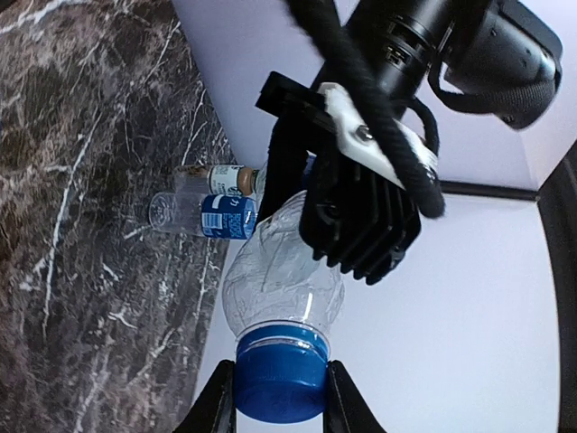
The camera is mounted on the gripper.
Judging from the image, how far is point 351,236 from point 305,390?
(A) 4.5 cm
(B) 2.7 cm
A
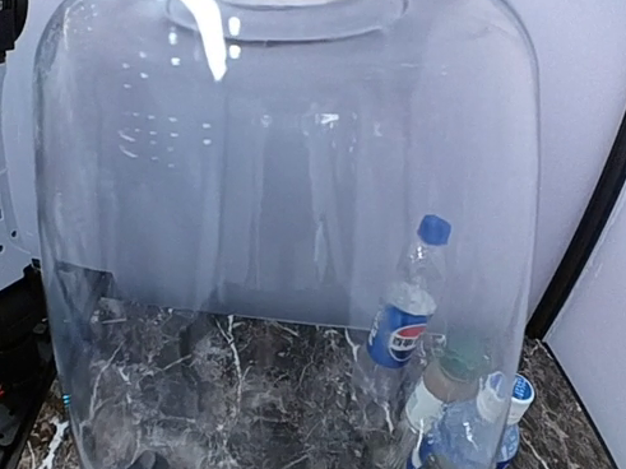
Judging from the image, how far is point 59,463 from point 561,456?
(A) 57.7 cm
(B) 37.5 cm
A
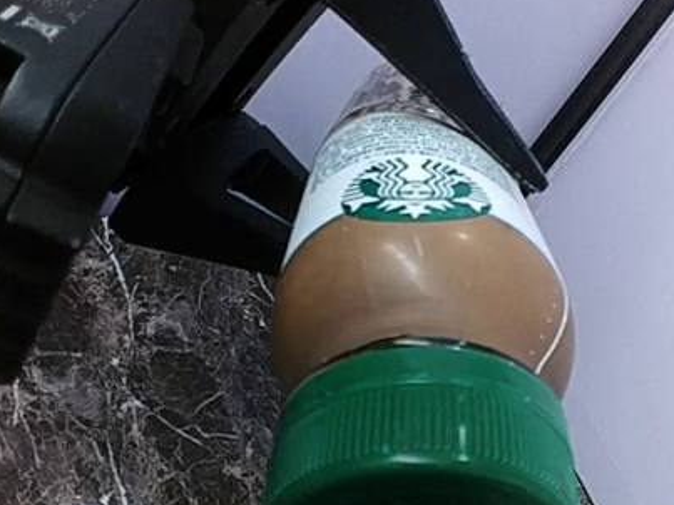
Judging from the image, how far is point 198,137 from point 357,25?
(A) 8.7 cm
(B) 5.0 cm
B
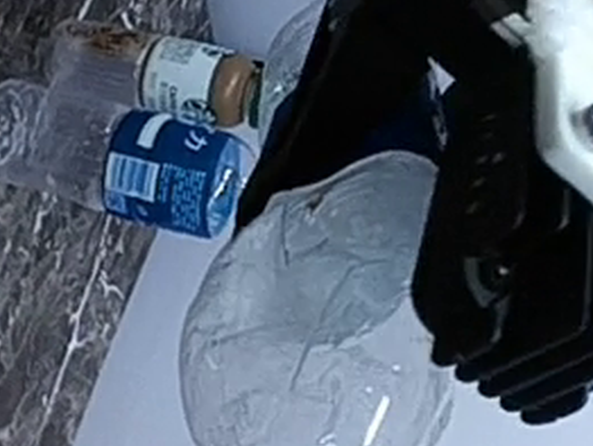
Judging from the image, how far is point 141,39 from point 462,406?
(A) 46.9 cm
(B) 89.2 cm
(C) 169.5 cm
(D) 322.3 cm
A
